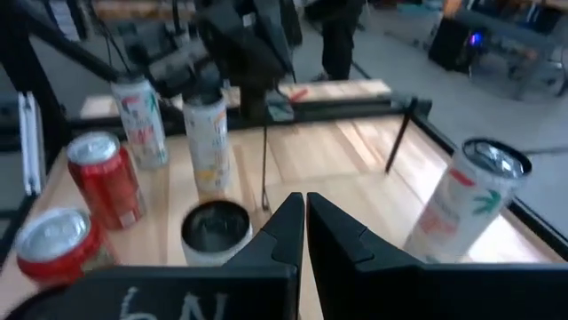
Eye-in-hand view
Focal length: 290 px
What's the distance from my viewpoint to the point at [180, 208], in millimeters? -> 432 millimetres, roughly.
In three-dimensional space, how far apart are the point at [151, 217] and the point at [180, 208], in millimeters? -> 42 millimetres
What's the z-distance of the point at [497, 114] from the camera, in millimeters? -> It's 2427 millimetres away.
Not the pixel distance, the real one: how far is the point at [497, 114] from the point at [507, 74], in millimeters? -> Close to 840 millimetres.
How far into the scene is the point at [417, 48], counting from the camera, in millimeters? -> Depth: 3691 millimetres.
